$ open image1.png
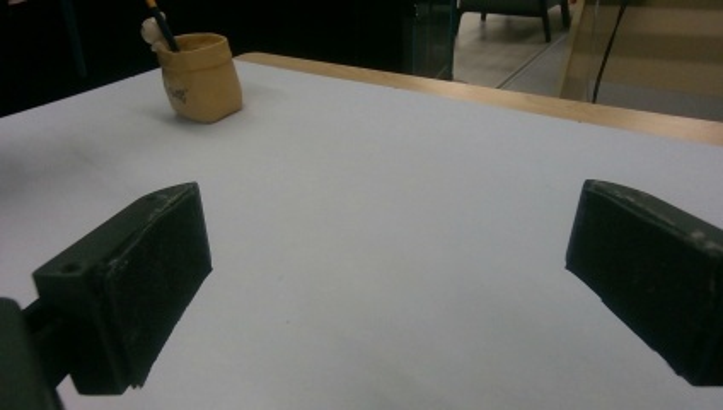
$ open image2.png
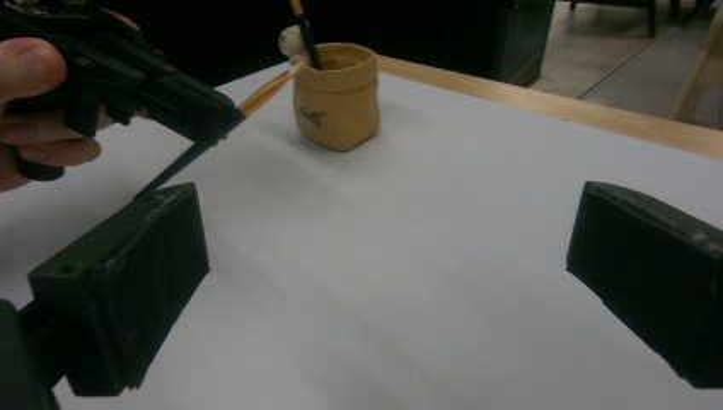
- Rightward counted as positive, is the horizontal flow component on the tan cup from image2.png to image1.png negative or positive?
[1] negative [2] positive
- [1]
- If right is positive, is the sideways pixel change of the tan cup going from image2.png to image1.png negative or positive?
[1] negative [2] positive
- [1]
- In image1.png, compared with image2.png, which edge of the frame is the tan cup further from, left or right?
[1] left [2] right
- [2]
